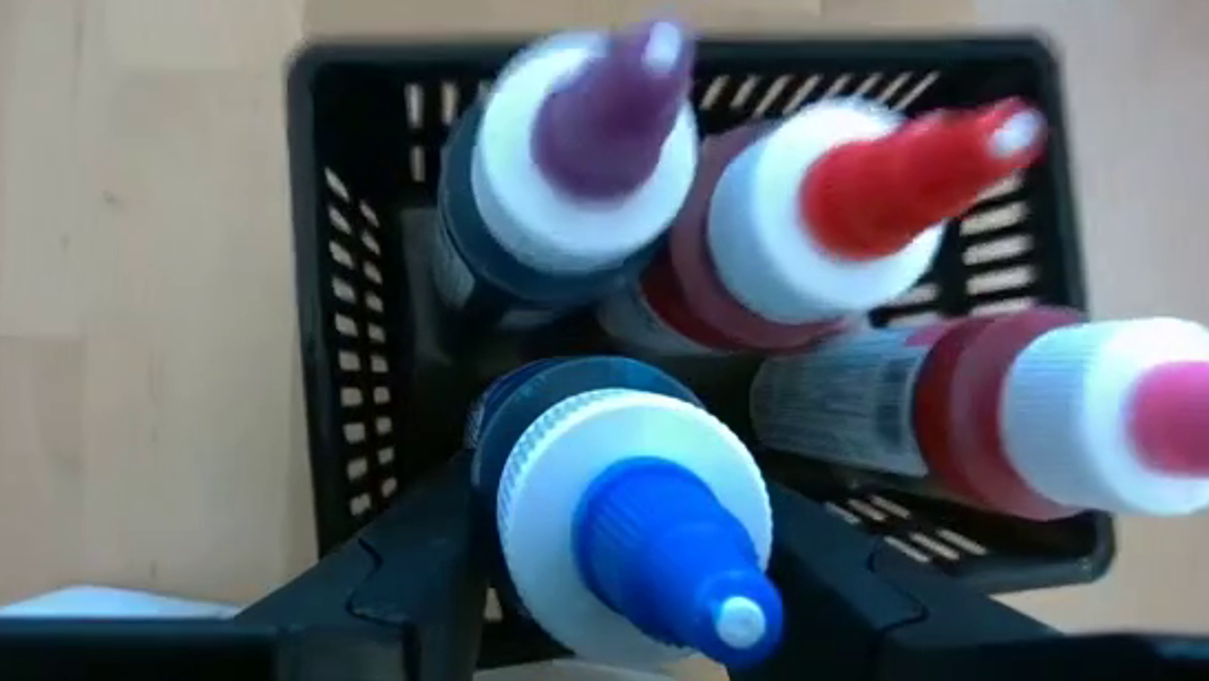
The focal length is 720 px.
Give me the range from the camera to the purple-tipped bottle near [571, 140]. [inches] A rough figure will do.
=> The purple-tipped bottle near [571, 140] sits about 3 inches away.
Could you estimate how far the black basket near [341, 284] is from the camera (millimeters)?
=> Its depth is about 139 millimeters.
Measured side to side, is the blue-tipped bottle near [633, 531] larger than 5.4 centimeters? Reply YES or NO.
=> NO
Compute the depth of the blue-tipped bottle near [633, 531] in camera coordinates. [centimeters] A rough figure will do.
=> I'd estimate 6 centimeters.
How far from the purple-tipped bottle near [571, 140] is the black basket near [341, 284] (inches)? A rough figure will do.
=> It's about 3 inches.
